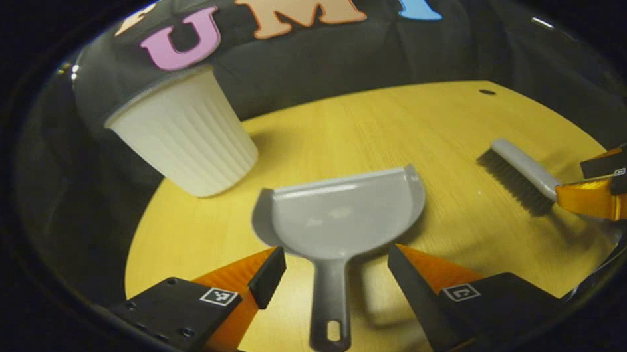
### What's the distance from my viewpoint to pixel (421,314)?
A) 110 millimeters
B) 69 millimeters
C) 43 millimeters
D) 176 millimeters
B

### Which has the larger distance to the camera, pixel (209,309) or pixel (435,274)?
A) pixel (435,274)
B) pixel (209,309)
A

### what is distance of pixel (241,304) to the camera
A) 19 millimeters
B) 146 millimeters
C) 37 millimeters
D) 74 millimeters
D

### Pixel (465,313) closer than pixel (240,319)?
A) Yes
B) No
A

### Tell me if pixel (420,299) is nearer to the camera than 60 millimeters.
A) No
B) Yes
A

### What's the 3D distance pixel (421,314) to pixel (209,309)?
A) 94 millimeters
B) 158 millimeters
A

